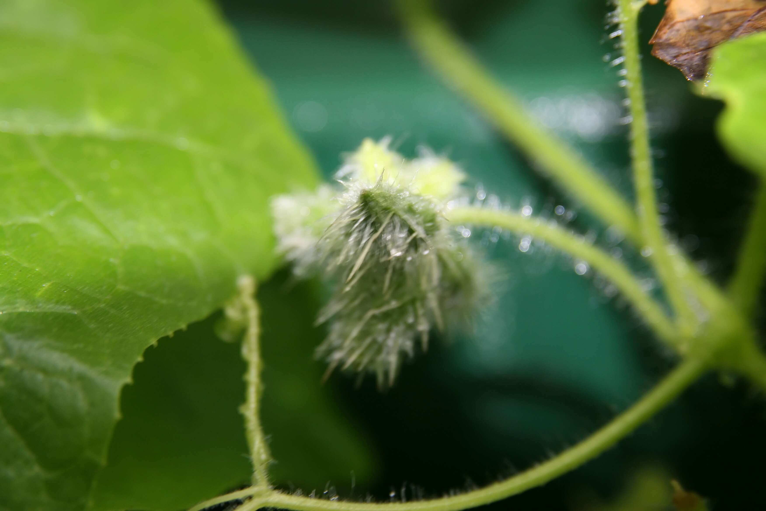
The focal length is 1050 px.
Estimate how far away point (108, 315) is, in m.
0.078
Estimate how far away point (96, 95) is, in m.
0.094
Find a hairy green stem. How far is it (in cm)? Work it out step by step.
Position in the image: (577, 253)
Endpoints: (453, 209), (676, 331)
Span in pixels = √((676 − 453)² + (331 − 209)²) = 254 px
Real span ≈ 2.2 cm
Distance from the camera = focal length × real span / span in pixels = 1050 × 2.2 / 254 = 9.1 cm
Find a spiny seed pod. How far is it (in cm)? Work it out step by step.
Position in the image: (386, 260)
Endpoints: (384, 142), (386, 384)
Span in pixels = √((386 − 384)² + (384 − 142)²) = 242 px
Real span ≈ 1.9 cm
Distance from the camera = focal length × real span / span in pixels = 1050 × 1.9 / 242 = 8.2 cm
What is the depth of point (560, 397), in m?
0.120
